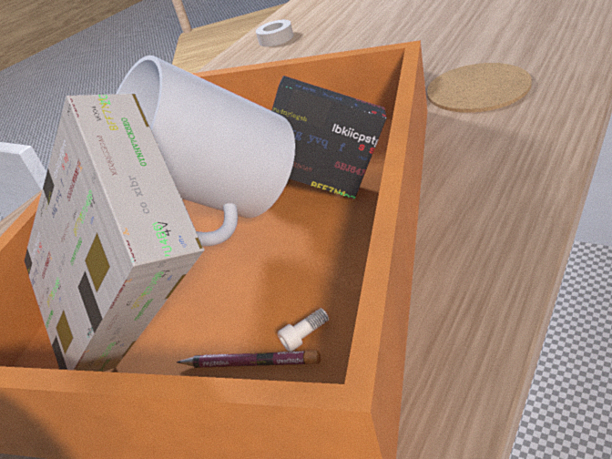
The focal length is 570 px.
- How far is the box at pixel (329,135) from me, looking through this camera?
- about 45.2cm
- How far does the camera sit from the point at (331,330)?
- about 37.6cm
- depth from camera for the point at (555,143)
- about 49.0cm
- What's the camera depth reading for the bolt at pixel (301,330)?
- about 36.6cm
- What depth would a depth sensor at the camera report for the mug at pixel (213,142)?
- about 36.8cm
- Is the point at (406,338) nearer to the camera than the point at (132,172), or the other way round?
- the point at (132,172)
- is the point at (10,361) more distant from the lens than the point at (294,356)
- yes
